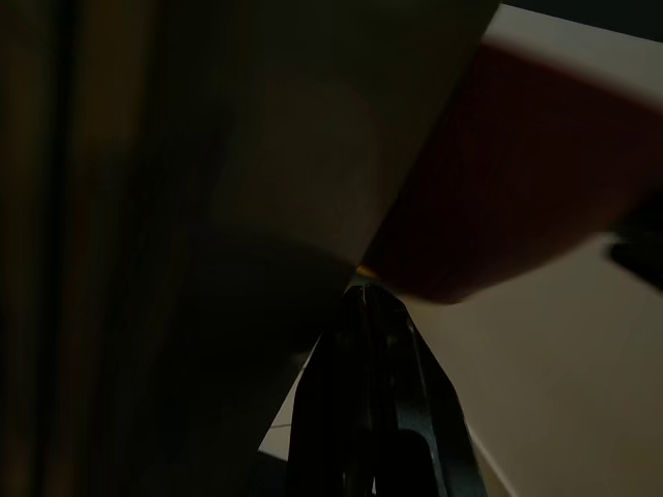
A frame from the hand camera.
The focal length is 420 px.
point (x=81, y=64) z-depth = 9.3 cm
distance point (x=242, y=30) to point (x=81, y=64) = 3.7 cm
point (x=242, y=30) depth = 9.4 cm
